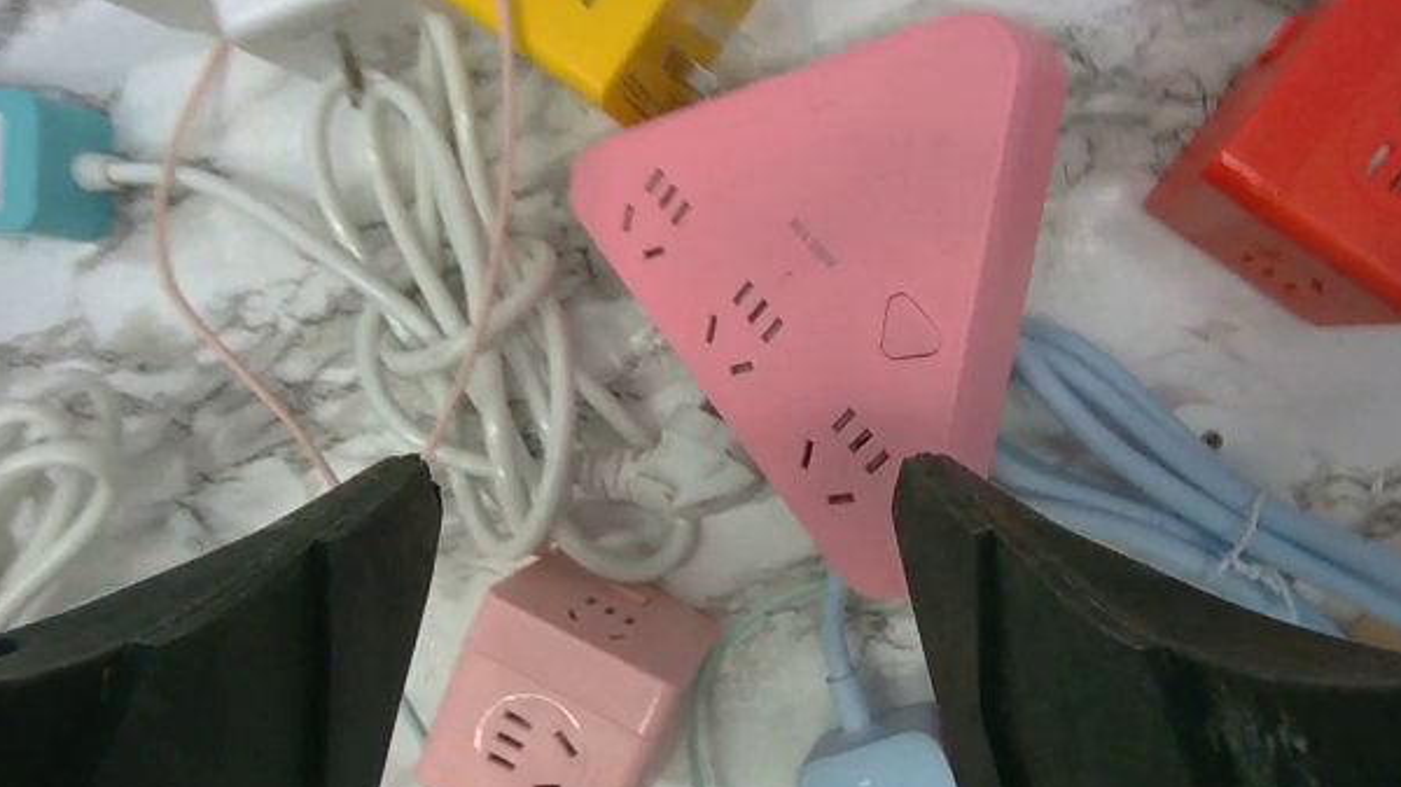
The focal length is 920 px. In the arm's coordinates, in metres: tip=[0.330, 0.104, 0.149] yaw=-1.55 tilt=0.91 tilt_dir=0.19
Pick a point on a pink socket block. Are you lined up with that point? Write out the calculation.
Pink socket block: pixel (575, 669)
Spot straight below the gripper: (749, 442)
Error right in the image: about -0.047 m
Error up in the image: about -0.059 m
Image right, in the arm's axes = (cos(yaw), sin(yaw)) = (cos(-1.55), sin(-1.55)) = (0.021, -1.000)
Image up, in the arm's axes = (-sin(yaw), cos(yaw)) = (1.000, 0.021)
Move = error right * image right + error up * image up = -0.047 * (0.021, -1.000) + (-0.059) * (1.000, 0.021) = (-0.060, 0.046) m
Goal = tip + move = (0.330, 0.104) + (-0.060, 0.046) = (0.270, 0.150) m
Length of the move = sqrt((-0.060)^2 + 0.046^2) = 0.076 m
Lined up (within 0.02 m)? 0.076 >= 0.02, so no
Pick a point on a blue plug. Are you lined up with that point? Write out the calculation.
Blue plug: pixel (15, 141)
Spot straight below the gripper: (749, 442)
Error right in the image: about -0.254 m
Error up in the image: about 0.098 m
Image right, in the arm's axes = (cos(yaw), sin(yaw)) = (cos(-1.55), sin(-1.55)) = (0.021, -1.000)
Image up, in the arm's axes = (-sin(yaw), cos(yaw)) = (1.000, 0.021)
Move = error right * image right + error up * image up = -0.254 * (0.021, -1.000) + 0.098 * (1.000, 0.021) = (0.093, 0.256) m
Goal = tip + move = (0.330, 0.104) + (0.093, 0.256) = (0.423, 0.360) m
Length of the move = sqrt(0.093^2 + 0.256^2) = 0.272 m
Lined up (within 0.02 m)? 0.272 >= 0.02, so no
